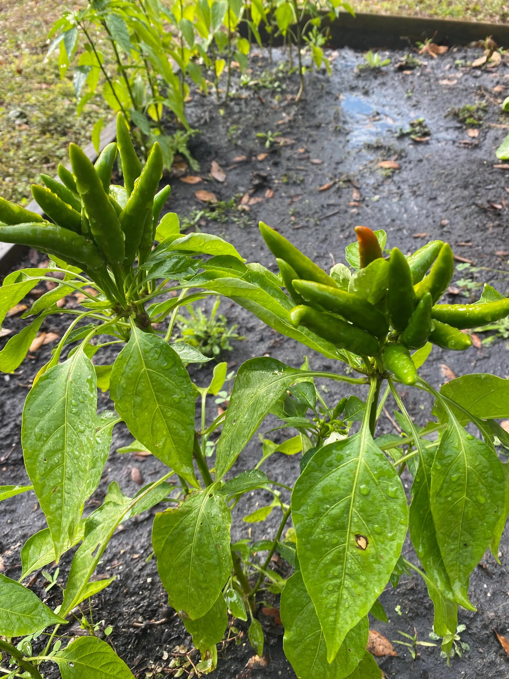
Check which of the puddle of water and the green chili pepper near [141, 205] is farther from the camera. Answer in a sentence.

Looking at the puddle of water and the green chili pepper near [141, 205], the one further back is the puddle of water.

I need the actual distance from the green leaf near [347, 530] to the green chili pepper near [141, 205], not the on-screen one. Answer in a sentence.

The real-world distance between the green leaf near [347, 530] and the green chili pepper near [141, 205] is approximately 18.4 cm.

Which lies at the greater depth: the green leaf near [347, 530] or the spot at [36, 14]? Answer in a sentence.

Measured from the camera, the farther of the green leaf near [347, 530] and the spot at [36, 14] is the spot at [36, 14].

